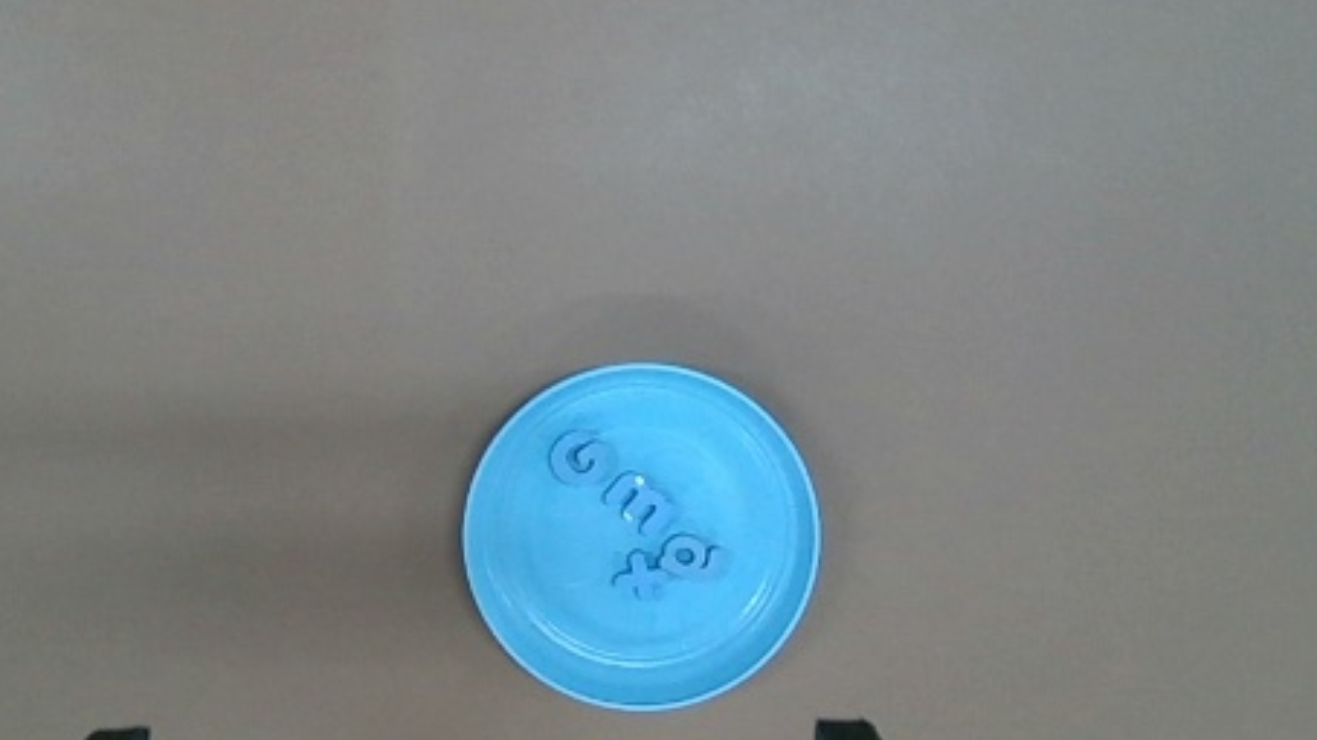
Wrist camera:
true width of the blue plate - 197 millimeters
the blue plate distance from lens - 640 millimeters
